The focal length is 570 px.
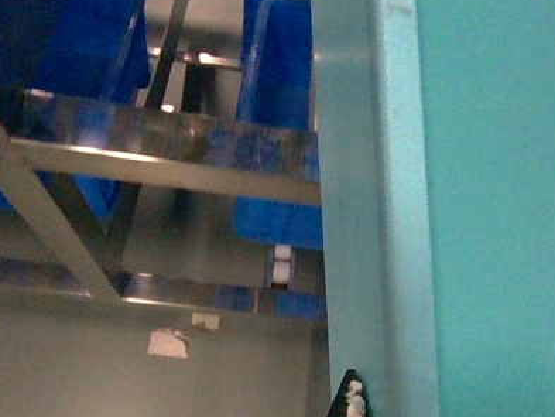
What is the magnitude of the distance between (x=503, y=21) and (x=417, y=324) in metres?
0.132

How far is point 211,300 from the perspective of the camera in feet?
2.397

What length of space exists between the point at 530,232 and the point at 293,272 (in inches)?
24.04

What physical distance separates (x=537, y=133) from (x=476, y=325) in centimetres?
5.9

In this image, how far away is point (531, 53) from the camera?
0.167 metres

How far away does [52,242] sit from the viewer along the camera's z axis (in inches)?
21.29

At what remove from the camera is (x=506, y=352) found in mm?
153

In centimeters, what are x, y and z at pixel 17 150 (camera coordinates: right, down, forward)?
(-16.2, -3.6, 37.4)

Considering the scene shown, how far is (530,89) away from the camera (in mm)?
165

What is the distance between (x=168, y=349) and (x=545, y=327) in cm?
84.1

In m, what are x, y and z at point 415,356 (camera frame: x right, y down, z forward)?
(0.017, 0.018, 0.068)

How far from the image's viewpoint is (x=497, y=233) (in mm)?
158

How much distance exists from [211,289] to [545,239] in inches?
24.09

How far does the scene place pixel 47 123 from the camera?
14.59 inches

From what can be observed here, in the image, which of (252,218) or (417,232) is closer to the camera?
(417,232)

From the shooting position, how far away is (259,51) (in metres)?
0.789

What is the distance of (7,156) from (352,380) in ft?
1.159

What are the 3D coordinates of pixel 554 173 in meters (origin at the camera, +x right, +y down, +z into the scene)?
(0.081, -0.010, 0.163)

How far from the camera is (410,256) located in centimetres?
6.2
